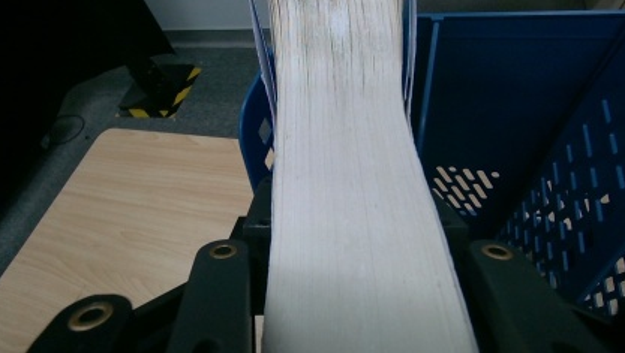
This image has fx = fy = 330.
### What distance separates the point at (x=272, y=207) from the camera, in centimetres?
8.6 cm

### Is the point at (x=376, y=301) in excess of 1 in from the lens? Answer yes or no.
yes

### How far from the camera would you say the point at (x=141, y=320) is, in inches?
2.4 in

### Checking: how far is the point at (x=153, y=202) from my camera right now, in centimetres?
48.6 cm

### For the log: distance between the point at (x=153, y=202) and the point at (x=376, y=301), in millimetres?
489 mm

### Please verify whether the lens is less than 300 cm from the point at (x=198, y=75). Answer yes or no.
yes

